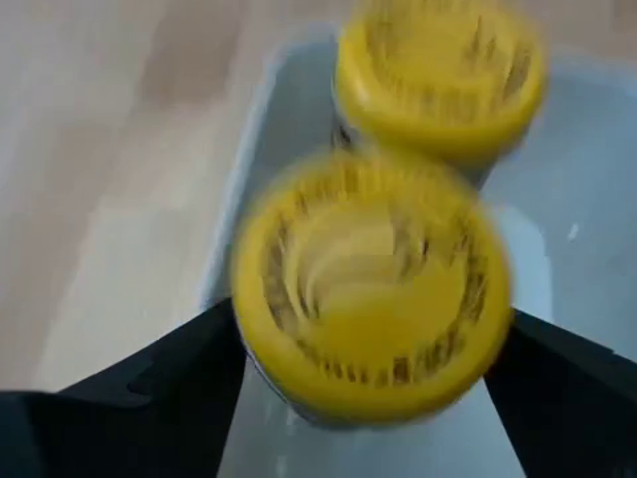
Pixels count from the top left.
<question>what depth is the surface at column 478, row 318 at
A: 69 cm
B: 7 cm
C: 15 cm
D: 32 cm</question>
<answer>B: 7 cm</answer>
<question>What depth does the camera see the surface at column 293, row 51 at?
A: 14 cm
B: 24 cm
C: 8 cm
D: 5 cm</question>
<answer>A: 14 cm</answer>
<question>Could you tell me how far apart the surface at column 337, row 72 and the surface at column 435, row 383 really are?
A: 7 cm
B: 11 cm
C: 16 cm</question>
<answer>A: 7 cm</answer>
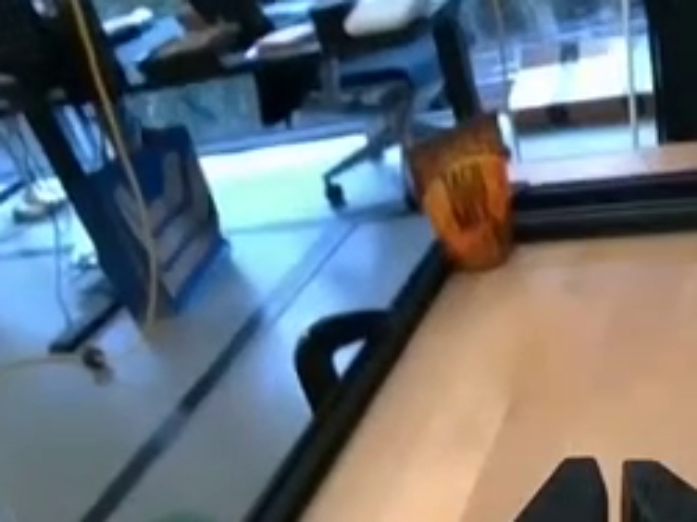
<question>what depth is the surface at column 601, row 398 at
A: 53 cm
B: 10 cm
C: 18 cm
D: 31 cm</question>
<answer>A: 53 cm</answer>
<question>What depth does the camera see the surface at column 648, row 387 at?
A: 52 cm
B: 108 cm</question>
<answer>A: 52 cm</answer>
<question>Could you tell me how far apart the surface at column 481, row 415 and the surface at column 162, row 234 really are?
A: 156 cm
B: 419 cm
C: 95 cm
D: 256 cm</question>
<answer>D: 256 cm</answer>
